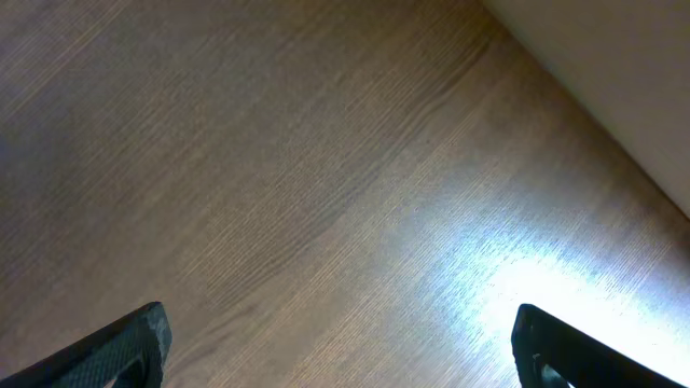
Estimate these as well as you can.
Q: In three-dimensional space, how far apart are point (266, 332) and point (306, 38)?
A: 28.3 cm
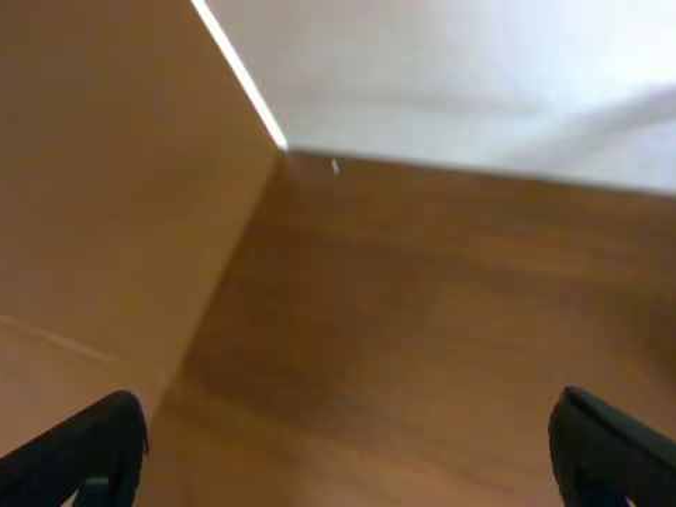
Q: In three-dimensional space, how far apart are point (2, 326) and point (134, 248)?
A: 16.0 cm
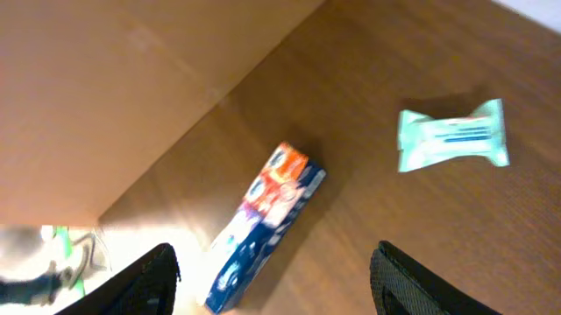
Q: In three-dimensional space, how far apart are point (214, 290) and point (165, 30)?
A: 38.6 cm
